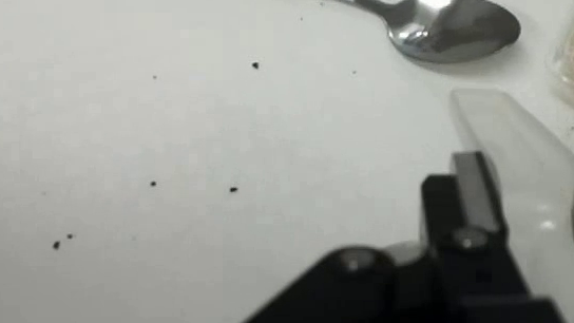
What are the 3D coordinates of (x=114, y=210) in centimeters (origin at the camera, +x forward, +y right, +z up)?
(33.9, -7.1, -2.0)

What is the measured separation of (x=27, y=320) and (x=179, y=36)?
0.444ft

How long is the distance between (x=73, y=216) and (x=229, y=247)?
0.216ft

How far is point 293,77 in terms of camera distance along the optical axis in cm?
35.3

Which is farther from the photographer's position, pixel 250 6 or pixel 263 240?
pixel 250 6

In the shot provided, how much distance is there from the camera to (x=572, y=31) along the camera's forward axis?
1.149 ft

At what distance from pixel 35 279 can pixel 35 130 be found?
0.06 m

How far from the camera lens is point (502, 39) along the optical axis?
336 millimetres

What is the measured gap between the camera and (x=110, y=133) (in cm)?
34.8

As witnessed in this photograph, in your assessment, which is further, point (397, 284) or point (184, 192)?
point (184, 192)

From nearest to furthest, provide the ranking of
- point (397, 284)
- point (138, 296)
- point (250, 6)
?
point (397, 284) → point (138, 296) → point (250, 6)

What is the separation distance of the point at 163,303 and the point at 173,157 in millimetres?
62

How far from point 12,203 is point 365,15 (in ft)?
0.57

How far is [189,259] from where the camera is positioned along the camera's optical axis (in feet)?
1.09

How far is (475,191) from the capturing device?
146 mm

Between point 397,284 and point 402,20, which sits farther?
point 402,20

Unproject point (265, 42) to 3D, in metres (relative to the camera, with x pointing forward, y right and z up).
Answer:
(0.358, -0.010, 0.055)

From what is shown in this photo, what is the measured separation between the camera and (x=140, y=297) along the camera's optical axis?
32.8cm

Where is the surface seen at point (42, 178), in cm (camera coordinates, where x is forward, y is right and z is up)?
(34.4, -10.1, -0.7)

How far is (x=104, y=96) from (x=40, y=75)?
30mm

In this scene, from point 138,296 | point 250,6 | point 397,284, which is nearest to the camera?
point 397,284

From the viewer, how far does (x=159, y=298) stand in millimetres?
328

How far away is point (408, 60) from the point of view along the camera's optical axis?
1.159 feet
